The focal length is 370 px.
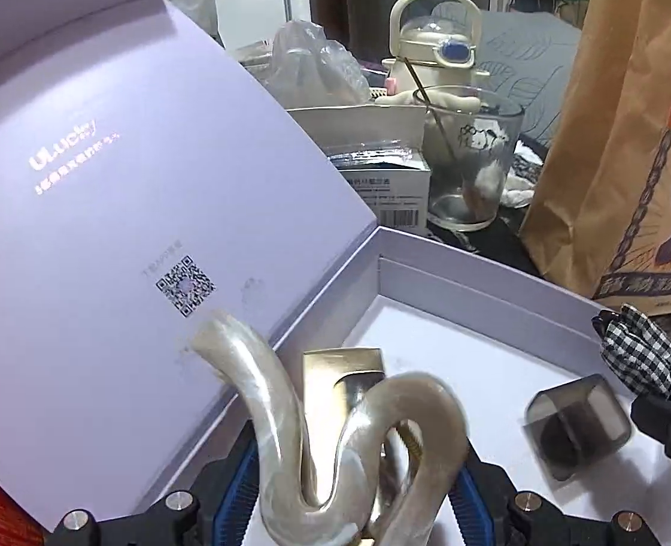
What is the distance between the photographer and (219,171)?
0.163 metres

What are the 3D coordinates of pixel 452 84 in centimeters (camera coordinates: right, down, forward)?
(10.6, -18.1, 30.2)

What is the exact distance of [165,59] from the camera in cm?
16.1

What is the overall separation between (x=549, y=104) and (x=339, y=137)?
41.5 centimetres

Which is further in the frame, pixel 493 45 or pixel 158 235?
pixel 493 45

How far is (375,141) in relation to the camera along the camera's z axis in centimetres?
25.4

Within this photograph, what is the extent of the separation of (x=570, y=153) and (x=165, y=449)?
27.1cm

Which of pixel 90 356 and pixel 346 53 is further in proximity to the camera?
pixel 346 53

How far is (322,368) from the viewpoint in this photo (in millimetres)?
158

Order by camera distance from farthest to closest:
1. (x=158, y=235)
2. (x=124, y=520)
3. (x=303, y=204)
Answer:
(x=303, y=204) → (x=158, y=235) → (x=124, y=520)

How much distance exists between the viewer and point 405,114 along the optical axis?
0.242 m

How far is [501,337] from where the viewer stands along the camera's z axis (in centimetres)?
20.9

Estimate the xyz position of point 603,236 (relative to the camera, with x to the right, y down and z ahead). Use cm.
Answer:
(15.7, -2.9, 17.6)

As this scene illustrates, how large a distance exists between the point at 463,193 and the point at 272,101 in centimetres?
17.5

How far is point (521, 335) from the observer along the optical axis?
0.199 meters

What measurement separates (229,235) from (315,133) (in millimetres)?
128

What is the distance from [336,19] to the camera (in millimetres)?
3000

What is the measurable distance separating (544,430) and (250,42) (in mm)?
842

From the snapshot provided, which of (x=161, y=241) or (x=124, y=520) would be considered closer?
(x=124, y=520)

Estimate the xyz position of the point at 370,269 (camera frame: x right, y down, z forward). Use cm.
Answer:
(2.1, -0.2, 22.2)

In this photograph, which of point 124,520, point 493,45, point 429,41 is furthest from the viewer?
point 493,45

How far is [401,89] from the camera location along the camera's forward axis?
0.330 m

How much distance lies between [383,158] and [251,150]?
107 mm
